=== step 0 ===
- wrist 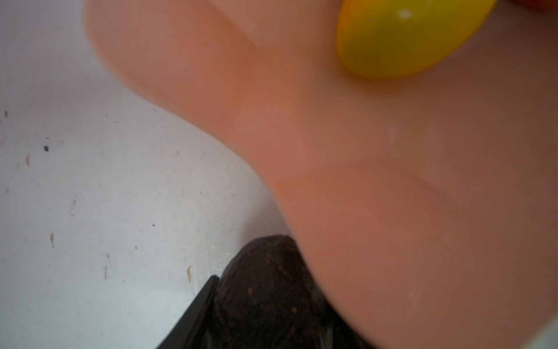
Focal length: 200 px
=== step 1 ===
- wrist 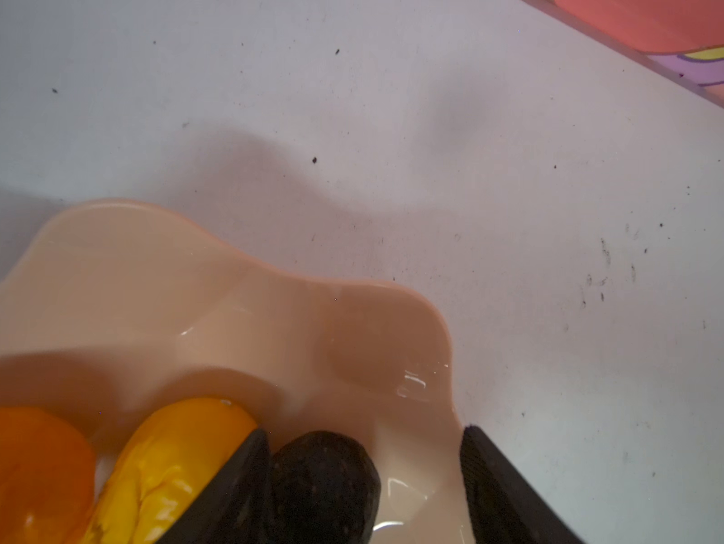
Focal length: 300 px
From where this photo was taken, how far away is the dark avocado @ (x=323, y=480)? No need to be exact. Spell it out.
eleven centimetres
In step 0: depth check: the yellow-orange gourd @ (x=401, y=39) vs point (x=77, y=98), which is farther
point (x=77, y=98)
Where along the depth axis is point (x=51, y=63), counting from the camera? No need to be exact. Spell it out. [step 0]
fifteen centimetres
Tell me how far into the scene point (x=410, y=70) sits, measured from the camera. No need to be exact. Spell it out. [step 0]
seven centimetres
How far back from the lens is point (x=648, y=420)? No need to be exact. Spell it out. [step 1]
twenty-one centimetres
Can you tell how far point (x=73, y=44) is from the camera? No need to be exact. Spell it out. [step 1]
fifteen centimetres
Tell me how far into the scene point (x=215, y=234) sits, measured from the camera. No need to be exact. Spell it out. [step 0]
twelve centimetres
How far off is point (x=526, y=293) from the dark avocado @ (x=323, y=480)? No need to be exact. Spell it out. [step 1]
sixteen centimetres
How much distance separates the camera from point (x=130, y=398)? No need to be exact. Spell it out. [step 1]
twelve centimetres
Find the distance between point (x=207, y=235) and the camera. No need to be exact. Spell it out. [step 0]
twelve centimetres
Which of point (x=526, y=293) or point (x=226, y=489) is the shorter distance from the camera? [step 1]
point (x=226, y=489)
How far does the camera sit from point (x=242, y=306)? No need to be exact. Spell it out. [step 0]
seven centimetres
